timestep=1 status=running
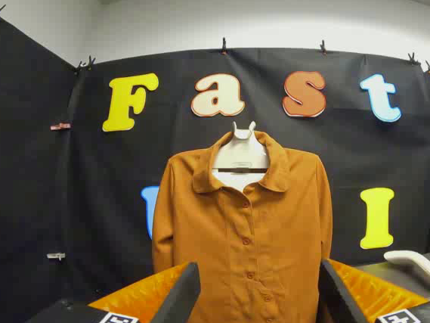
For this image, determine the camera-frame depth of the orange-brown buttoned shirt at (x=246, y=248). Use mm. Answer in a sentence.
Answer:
The orange-brown buttoned shirt at (x=246, y=248) is at a depth of 514 millimetres.
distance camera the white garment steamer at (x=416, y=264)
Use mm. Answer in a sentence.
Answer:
The estimated depth of the white garment steamer at (x=416, y=264) from the camera is 394 millimetres.
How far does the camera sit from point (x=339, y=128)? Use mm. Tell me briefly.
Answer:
The distance between the lens and point (x=339, y=128) is 973 millimetres.
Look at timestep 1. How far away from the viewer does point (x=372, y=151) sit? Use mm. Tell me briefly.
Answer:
Point (x=372, y=151) appears at a camera distance of 931 millimetres.
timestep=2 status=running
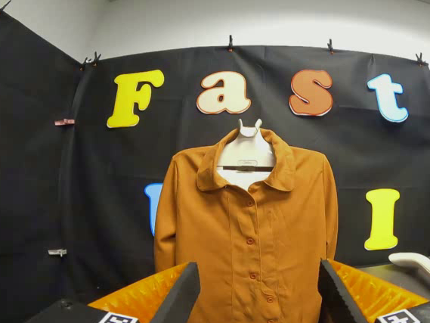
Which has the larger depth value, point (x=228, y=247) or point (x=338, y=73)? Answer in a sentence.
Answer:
Of point (x=228, y=247) and point (x=338, y=73), the one sitting further away is point (x=338, y=73).
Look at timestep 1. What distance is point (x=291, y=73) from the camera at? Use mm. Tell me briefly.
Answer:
Measured from the camera, point (x=291, y=73) is 1045 millimetres away.
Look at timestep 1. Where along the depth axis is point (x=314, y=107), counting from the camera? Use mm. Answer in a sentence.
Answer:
The estimated depth of point (x=314, y=107) from the camera is 1004 millimetres.
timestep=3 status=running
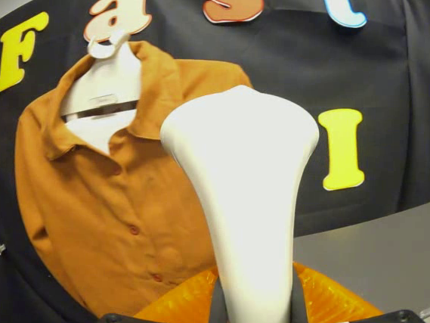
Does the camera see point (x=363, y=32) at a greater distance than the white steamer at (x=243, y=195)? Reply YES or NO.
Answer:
YES
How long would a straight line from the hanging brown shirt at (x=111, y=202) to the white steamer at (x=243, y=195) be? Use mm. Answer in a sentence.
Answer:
The 3D distance between the hanging brown shirt at (x=111, y=202) and the white steamer at (x=243, y=195) comes to 256 millimetres.
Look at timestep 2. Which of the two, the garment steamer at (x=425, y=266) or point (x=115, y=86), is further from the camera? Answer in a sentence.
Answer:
From the camera's viewpoint, the farther of the garment steamer at (x=425, y=266) and point (x=115, y=86) is point (x=115, y=86).
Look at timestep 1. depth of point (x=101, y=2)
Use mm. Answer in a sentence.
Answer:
Relative to the camera, point (x=101, y=2) sits at a depth of 1609 millimetres.
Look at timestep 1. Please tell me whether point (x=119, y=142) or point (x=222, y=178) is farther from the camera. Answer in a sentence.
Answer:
Of point (x=119, y=142) and point (x=222, y=178), the camera is farther from point (x=119, y=142).
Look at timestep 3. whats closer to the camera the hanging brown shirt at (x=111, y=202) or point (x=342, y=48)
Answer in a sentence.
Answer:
Looking at the hanging brown shirt at (x=111, y=202) and point (x=342, y=48), the camera sits closer to the hanging brown shirt at (x=111, y=202).
